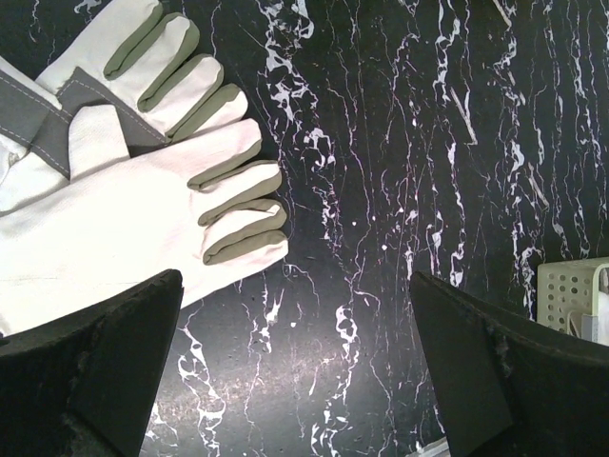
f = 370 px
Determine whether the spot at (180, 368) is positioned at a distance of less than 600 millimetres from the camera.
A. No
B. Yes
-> B. Yes
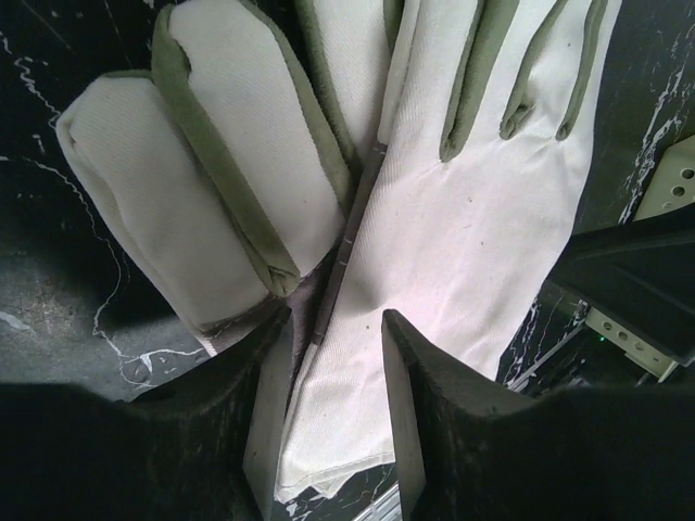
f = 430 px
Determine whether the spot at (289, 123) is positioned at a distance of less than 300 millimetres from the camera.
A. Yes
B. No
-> A. Yes
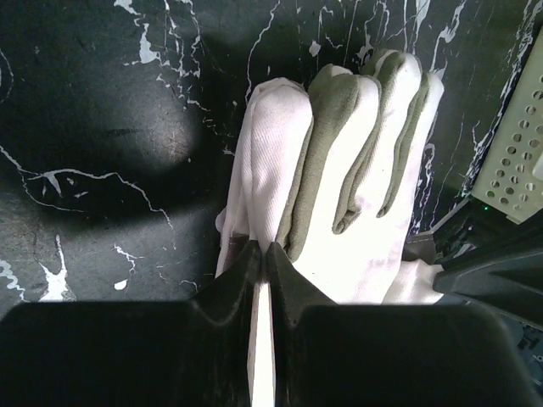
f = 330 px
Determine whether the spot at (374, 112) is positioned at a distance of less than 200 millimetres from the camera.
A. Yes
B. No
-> A. Yes
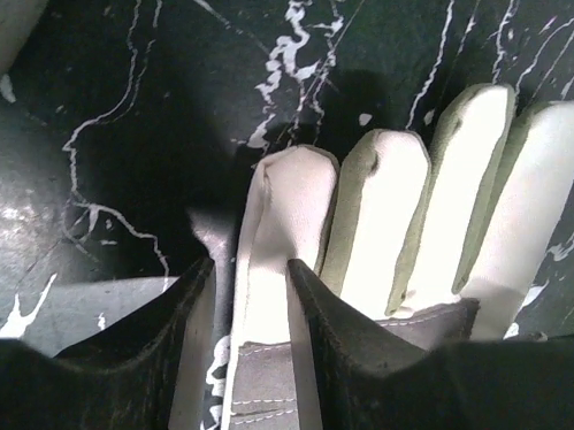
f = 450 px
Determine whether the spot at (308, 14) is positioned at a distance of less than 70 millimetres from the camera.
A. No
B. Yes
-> A. No
